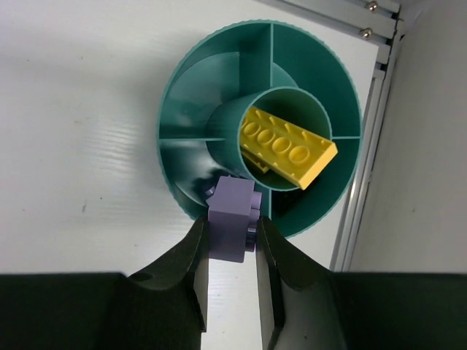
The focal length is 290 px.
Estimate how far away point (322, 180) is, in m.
0.239
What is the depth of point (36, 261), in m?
0.247
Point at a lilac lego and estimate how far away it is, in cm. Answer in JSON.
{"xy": [234, 203], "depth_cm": 13.6}
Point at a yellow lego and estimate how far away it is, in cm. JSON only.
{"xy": [297, 153], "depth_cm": 17.7}
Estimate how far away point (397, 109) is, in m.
0.352
